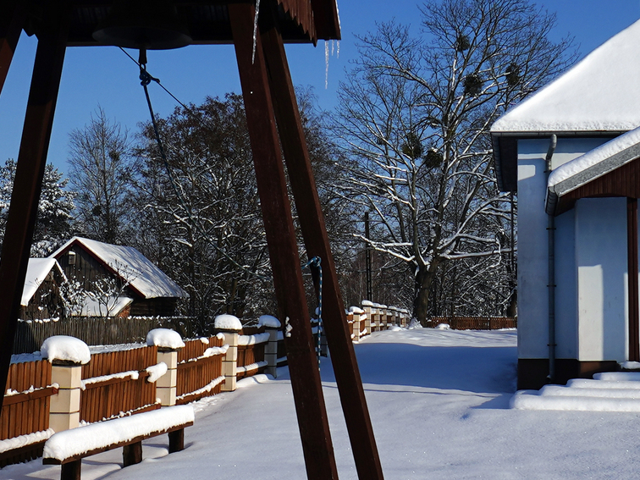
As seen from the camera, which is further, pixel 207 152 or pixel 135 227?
pixel 135 227

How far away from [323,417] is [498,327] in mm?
36262

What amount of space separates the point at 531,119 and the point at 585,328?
3690mm

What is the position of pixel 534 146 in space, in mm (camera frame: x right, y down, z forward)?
(3523, -1528, 15501)

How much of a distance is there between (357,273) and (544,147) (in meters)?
41.4

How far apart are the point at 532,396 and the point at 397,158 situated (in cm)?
2431

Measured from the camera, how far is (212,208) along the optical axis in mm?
35029

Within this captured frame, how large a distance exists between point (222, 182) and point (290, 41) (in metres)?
30.1

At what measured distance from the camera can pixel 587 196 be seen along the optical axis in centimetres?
1308

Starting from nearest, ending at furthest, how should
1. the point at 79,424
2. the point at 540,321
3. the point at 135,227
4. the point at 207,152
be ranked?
the point at 79,424
the point at 540,321
the point at 207,152
the point at 135,227

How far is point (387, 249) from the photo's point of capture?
35.5 metres

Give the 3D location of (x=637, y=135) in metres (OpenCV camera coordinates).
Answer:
(4.29, -1.41, 12.60)

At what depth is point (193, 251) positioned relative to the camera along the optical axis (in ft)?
115

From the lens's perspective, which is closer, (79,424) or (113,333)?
(79,424)

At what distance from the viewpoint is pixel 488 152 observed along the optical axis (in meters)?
35.3

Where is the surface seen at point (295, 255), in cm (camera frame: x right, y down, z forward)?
(-9, 6, 406)

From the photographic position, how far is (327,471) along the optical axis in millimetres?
3935

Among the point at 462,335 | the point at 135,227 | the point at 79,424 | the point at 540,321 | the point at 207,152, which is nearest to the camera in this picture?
the point at 79,424

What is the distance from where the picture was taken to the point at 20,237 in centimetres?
494

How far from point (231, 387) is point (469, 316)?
106ft

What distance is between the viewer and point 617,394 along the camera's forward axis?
38.5 feet

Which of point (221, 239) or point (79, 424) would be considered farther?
point (221, 239)

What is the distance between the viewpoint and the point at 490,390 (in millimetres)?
14058
